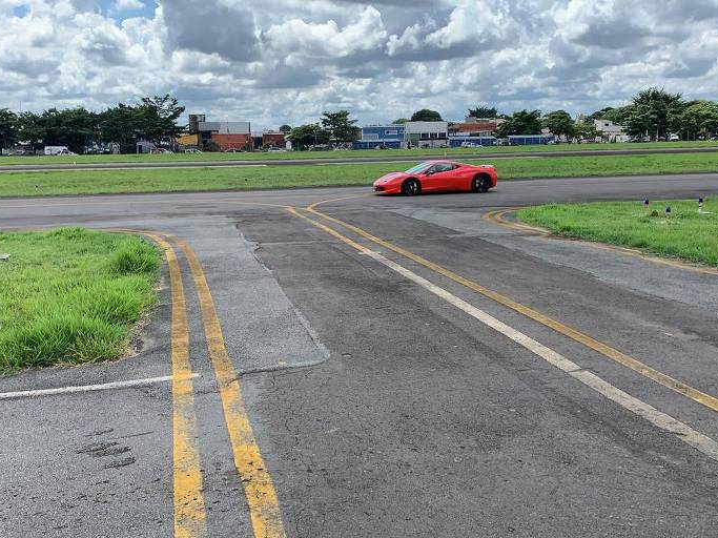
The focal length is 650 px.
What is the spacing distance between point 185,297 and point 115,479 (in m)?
4.48

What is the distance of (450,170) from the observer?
77.0 feet

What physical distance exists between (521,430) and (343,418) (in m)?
1.13

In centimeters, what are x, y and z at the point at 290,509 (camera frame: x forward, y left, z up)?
(317, 34, -118)

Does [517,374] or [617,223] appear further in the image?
[617,223]

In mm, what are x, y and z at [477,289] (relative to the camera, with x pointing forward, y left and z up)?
(7973, -1459, -252)

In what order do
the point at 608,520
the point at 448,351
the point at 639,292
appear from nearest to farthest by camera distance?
the point at 608,520 → the point at 448,351 → the point at 639,292

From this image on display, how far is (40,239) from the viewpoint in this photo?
510 inches

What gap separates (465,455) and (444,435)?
0.90 ft

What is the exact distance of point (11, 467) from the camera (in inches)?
142

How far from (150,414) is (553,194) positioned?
19.9 meters

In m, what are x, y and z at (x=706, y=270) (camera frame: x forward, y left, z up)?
(9.24, -4.92, -0.02)

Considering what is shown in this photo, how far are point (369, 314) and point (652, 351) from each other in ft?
8.99

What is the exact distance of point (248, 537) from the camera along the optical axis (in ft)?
9.68

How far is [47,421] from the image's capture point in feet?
14.0

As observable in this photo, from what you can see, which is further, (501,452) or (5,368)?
(5,368)

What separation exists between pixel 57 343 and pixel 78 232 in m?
8.56

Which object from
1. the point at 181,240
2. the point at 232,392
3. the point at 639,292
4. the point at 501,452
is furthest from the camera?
the point at 181,240

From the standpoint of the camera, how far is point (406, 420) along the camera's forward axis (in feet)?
13.8

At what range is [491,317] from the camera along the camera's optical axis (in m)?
6.65

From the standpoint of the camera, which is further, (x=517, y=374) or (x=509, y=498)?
(x=517, y=374)

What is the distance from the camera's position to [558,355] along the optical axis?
17.8 ft

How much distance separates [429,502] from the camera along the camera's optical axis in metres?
3.23
